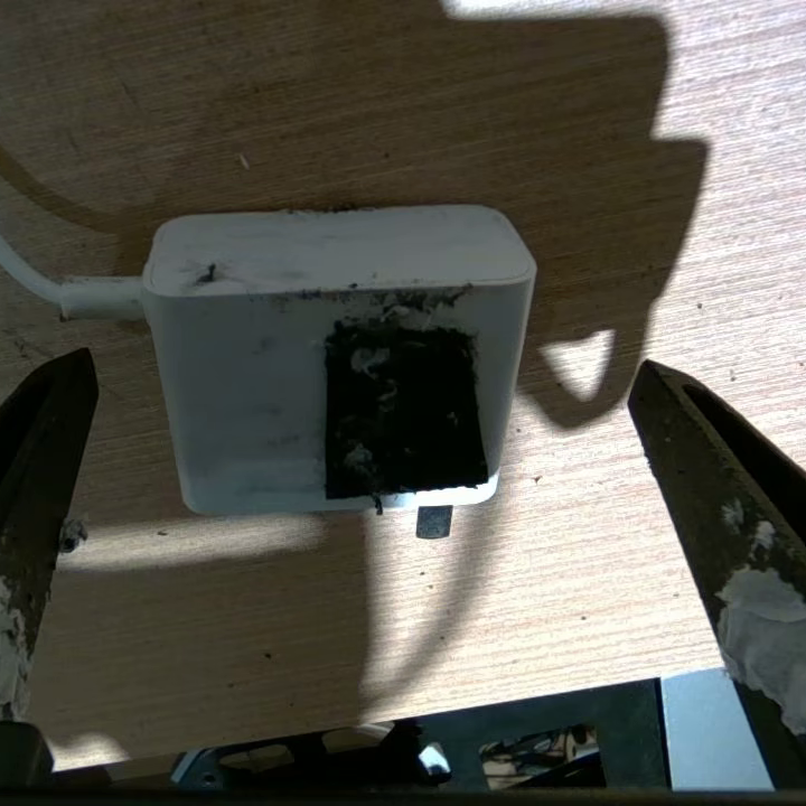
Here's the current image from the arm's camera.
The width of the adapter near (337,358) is 2.1 in.
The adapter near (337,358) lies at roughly 4.3 in from the camera.
